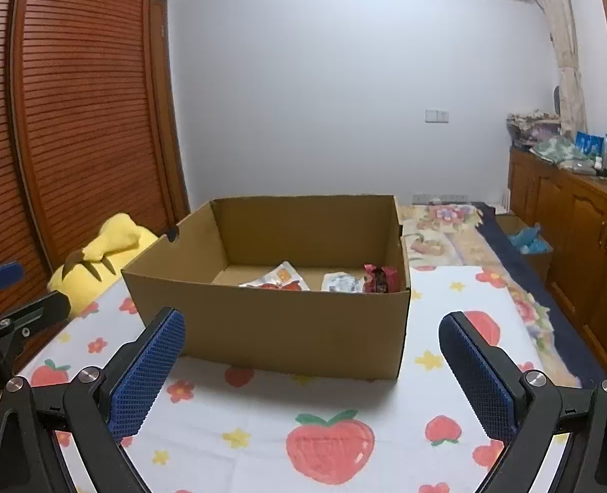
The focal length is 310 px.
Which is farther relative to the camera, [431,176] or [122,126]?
[431,176]

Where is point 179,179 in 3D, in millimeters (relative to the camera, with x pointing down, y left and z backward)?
(-527, 1001, -2293)

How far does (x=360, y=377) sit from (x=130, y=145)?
1222mm

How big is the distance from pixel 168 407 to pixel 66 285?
1.745ft

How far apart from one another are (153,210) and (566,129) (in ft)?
7.760

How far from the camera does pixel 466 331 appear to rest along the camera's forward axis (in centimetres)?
8.9

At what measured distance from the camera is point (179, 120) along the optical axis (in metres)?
2.170

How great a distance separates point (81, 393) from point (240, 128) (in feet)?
7.512

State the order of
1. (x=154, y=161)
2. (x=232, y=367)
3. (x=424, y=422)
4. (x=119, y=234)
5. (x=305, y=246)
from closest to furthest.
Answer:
(x=424, y=422) → (x=232, y=367) → (x=305, y=246) → (x=119, y=234) → (x=154, y=161)

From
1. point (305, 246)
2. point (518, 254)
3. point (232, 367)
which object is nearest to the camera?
point (232, 367)

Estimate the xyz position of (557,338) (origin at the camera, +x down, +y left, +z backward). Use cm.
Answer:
(25.7, -64.9, -56.6)

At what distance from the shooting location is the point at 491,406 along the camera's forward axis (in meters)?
0.067

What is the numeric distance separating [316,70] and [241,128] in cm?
69.6

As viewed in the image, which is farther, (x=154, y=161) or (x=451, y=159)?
(x=451, y=159)

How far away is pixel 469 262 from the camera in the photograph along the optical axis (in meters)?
0.974

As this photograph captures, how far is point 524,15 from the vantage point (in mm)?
1281

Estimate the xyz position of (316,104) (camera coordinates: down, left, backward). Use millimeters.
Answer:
(-966, -89, -1944)

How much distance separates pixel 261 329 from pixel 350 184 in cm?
198.7

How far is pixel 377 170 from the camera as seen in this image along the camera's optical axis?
6.829ft

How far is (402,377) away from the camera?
297 millimetres

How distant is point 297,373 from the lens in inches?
12.50

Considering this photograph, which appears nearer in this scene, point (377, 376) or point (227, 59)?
point (377, 376)

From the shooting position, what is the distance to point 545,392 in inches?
2.16
